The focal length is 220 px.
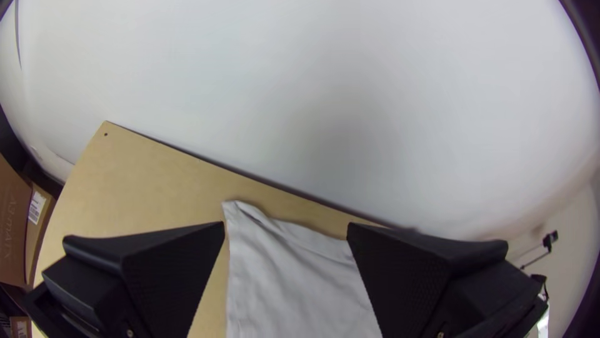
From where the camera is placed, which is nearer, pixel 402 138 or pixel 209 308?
pixel 209 308

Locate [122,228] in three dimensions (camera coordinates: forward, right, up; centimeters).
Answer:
(24.1, -23.9, -8.3)

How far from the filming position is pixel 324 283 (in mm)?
352

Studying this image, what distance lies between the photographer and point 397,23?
0.163 m

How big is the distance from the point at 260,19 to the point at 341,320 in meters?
0.475

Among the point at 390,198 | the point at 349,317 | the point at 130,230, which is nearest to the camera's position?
the point at 130,230

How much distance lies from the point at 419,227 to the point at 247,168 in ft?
1.863

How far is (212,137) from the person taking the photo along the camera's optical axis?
33.1 cm

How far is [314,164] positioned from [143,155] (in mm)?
296

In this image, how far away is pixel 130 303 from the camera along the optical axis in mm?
37

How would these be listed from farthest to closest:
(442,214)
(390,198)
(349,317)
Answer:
(442,214), (390,198), (349,317)

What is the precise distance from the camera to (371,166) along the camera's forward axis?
36.0 cm

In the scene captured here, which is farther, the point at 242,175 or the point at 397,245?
the point at 242,175

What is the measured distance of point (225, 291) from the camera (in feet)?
0.895

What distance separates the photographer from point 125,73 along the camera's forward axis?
0.735 feet

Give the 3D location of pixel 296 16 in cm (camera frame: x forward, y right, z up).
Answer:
(17.6, 1.0, 15.6)

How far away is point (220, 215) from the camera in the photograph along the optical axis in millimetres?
330

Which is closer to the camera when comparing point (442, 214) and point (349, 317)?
point (349, 317)

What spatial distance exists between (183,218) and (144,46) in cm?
25.4

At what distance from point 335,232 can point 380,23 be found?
14.76 inches

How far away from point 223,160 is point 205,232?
30.8 cm

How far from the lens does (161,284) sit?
0.172ft

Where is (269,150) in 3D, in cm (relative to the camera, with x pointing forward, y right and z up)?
(34.8, -2.8, 3.4)
